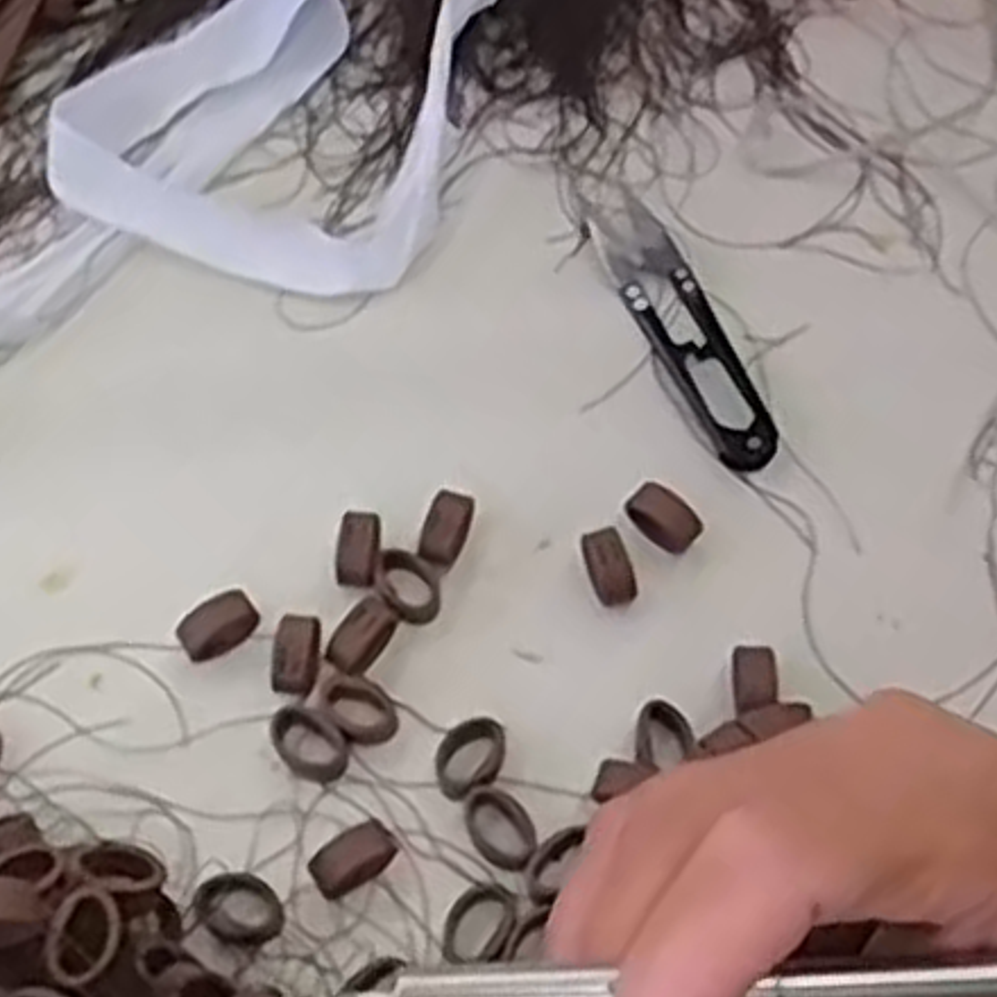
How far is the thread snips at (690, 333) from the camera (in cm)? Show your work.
Endpoints: (602, 191), (760, 473)
Physical size ≈ 9.8 cm
Apparent size = √((760 - 602)² + (473 - 191)²) = 323 px
Focal length ≈ 1490 px
Depth = focal length · physical size / apparent size = 1490 · 9.8 / 323 = 45.2 cm
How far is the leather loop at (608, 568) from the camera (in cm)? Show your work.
Endpoints: (596, 529), (622, 608)
Physical size ≈ 2.3 cm
Apparent size = √((622 - 596)² + (608 - 529)²) = 83 px
Depth = focal length · physical size / apparent size = 1490 · 2.3 / 83 = 41.3 cm
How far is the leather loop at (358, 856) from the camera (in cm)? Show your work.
Endpoints: (313, 883), (392, 834)
Physical size ≈ 2.3 cm
Apparent size = √((392 - 313)² + (883 - 834)²) = 93 px
Depth = focal length · physical size / apparent size = 1490 · 2.3 / 93 = 36.8 cm
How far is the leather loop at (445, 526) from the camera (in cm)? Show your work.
Endpoints: (460, 492), (432, 568)
Physical size ≈ 2.2 cm
Apparent size = √((460 - 432)² + (568 - 492)²) = 81 px
Depth = focal length · physical size / apparent size = 1490 · 2.2 / 81 = 40.5 cm
